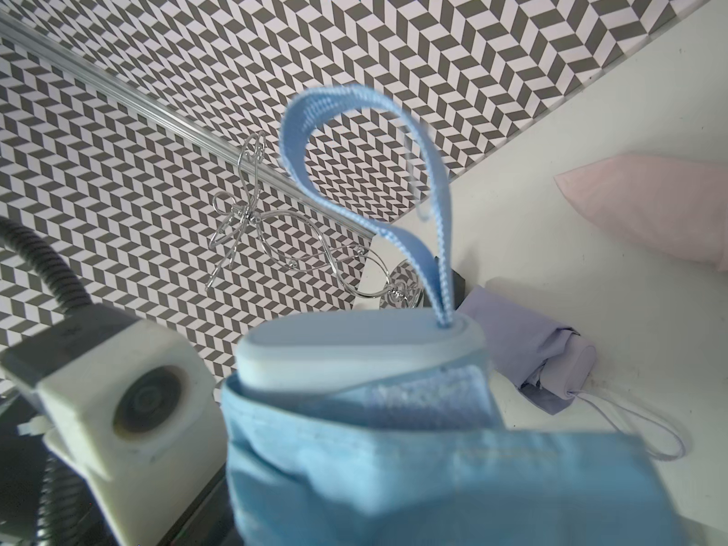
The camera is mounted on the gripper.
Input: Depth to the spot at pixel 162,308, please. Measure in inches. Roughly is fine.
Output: 25 in
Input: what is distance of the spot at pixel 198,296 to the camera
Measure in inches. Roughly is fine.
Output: 27 in
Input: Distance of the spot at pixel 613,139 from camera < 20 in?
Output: yes
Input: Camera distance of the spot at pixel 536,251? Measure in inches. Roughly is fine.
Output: 14 in
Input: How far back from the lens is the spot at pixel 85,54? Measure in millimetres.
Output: 620 mm
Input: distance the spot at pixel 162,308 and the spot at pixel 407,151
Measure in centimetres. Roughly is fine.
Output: 61 cm
